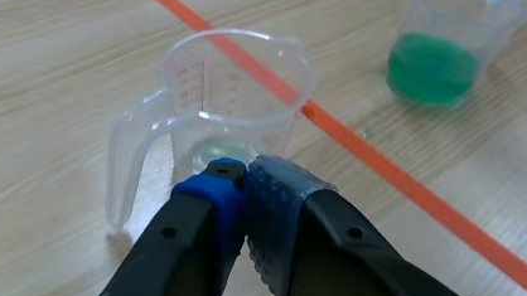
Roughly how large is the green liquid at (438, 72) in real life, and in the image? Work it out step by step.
Real span ≈ 7.2 cm
Edges: (391, 54), (471, 86)
Apparent span = √((471 - 391)² + (86 - 54)²) = 86 px
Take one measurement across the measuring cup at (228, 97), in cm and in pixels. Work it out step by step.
Real span ≈ 13.5 cm
Edges: (108, 153), (306, 62)
Apparent span = √((306 - 108)² + (153 - 62)²) = 218 px
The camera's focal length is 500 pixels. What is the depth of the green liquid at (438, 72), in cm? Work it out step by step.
Distance = focal length × real span / apparent span = 500 × 7.2 / 86 = 41.9 cm
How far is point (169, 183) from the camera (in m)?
0.351
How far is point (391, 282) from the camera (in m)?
0.066
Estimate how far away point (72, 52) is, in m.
0.448
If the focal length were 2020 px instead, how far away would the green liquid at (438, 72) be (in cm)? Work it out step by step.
Distance = focal length × real span / apparent span = 2020 × 7.2 / 86 = 169.1 cm
